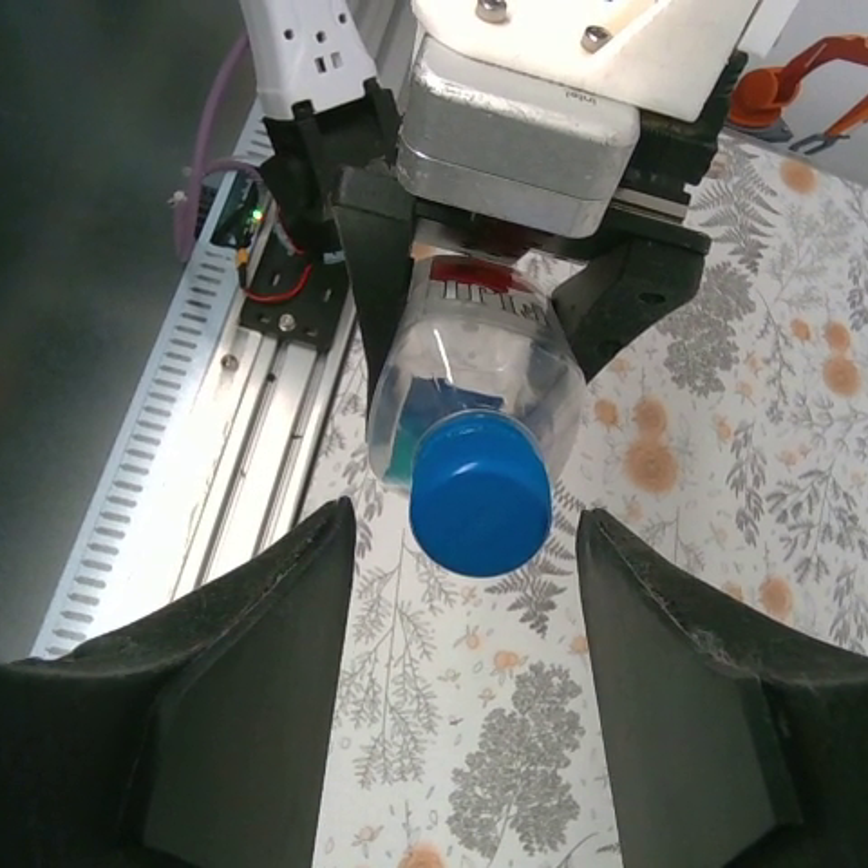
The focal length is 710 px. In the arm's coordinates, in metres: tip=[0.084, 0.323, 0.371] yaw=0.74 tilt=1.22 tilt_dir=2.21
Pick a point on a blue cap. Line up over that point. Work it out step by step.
Blue cap: at (480, 492)
Going straight down, the gripper lands at: (465, 522)
Error right in the picture ~ 0.002 m
Error up in the picture ~ 0.005 m
Picture right, in the arm's axes = (cos(yaw), sin(yaw)) = (cos(0.74), sin(0.74)) = (0.738, 0.674)
Picture up, in the arm's axes = (-sin(yaw), cos(yaw)) = (-0.674, 0.738)
Move = error right * picture right + error up * picture up = 0.002 * (0.738, 0.674) + 0.005 * (-0.674, 0.738) = (-0.002, 0.005) m
Target = tip + move = (0.084, 0.323) + (-0.002, 0.005) = (0.082, 0.328) m
Distance to move = sqrt((-0.002)**2 + 0.005**2) = 0.005 m
Lined up before moving (within 0.02 m)? 0.005 < 0.02, so yes
